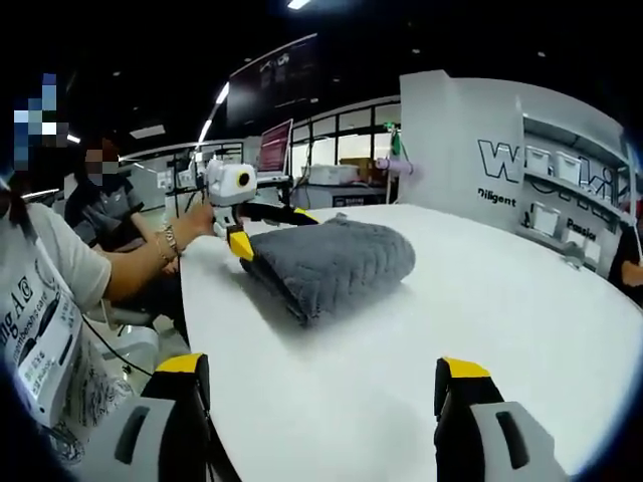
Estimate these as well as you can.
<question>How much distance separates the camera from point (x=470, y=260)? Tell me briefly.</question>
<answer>Point (x=470, y=260) is at a depth of 38.4 centimeters.</answer>
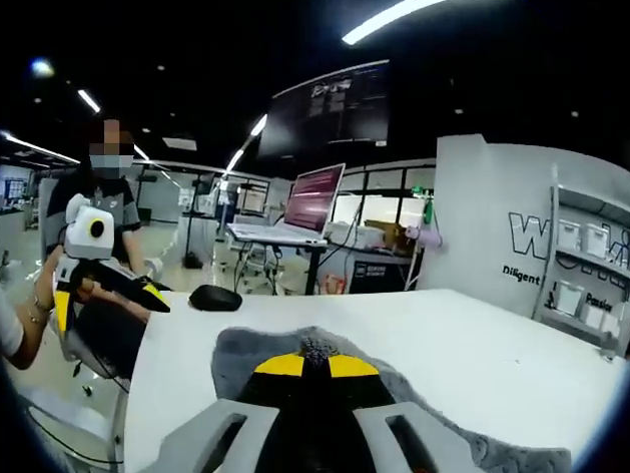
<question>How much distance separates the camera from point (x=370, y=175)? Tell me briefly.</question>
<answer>Point (x=370, y=175) is at a depth of 437.0 centimeters.</answer>
